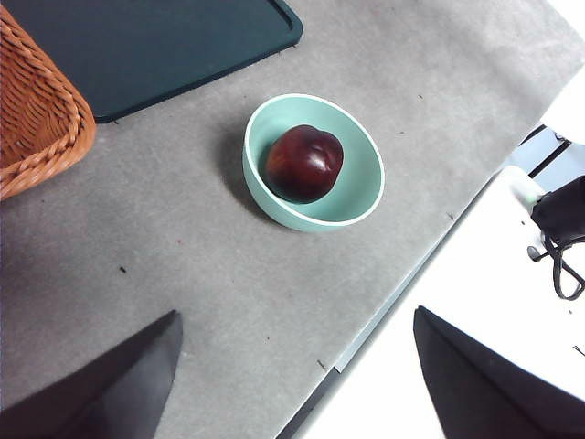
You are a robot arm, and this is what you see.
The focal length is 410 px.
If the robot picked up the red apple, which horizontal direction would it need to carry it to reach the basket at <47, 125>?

Left.

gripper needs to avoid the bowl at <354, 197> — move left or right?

Left.

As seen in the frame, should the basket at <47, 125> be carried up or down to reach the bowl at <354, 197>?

Down.

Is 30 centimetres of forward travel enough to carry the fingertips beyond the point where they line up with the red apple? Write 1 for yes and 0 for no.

1

